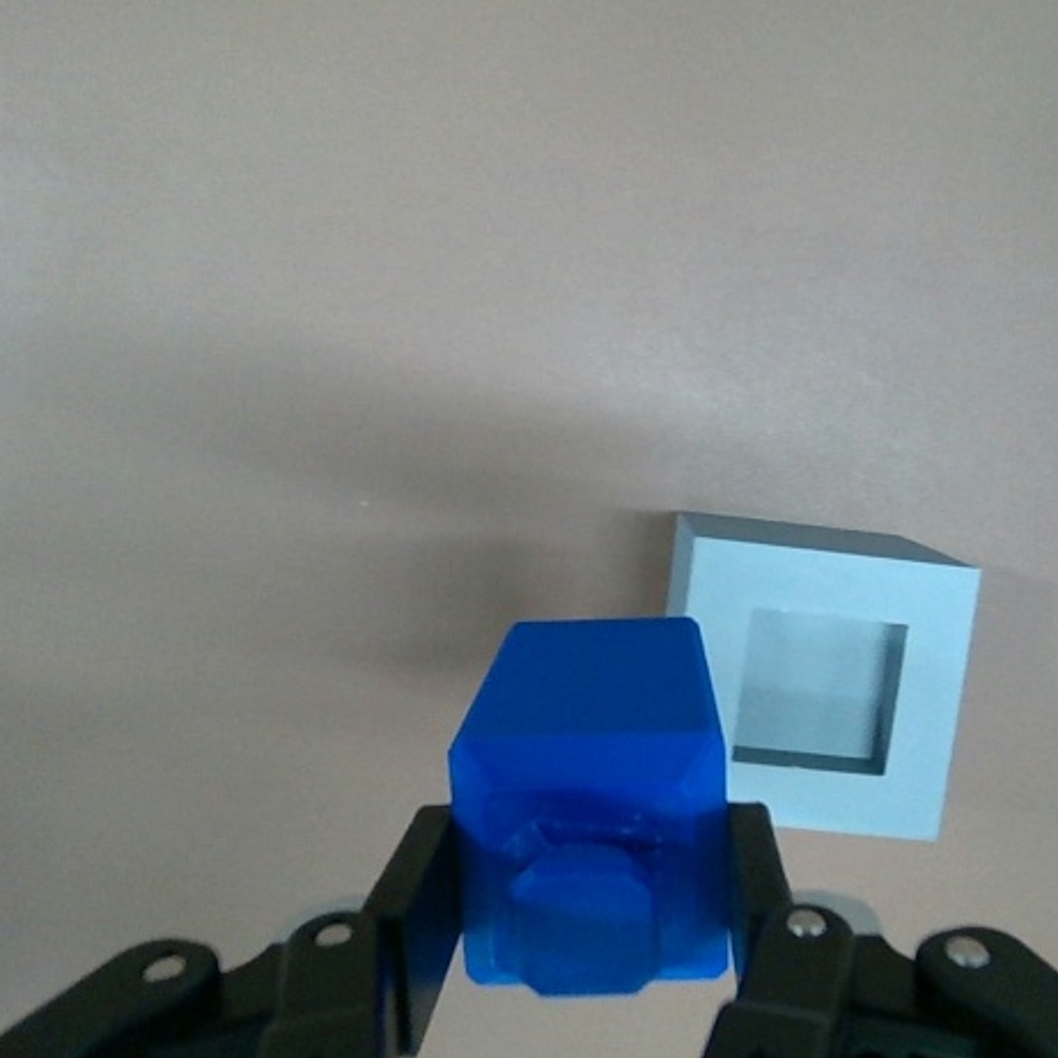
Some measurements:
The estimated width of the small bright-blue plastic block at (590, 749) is 1.7 in.
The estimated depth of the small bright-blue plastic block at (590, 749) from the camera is 5.6 in.
